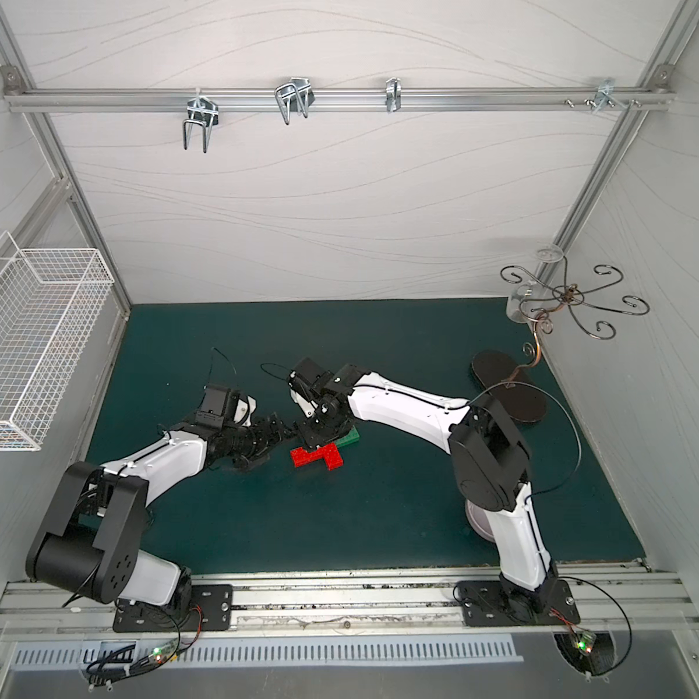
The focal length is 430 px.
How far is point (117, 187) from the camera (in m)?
0.975
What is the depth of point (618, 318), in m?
0.765
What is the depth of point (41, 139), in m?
0.866
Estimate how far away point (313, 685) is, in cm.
68.9
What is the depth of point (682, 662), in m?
0.715
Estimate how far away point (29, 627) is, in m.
0.733
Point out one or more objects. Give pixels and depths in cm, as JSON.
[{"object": "copper jewelry stand", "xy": [515, 388], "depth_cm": 104.0}, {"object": "right controller board", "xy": [592, 652], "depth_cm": 73.5}, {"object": "left controller board with wires", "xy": [103, 669], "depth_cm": 69.1}]
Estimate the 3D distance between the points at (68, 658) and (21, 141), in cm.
94.2
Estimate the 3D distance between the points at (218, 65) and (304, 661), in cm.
106.3
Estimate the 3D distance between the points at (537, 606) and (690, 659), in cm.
32.4
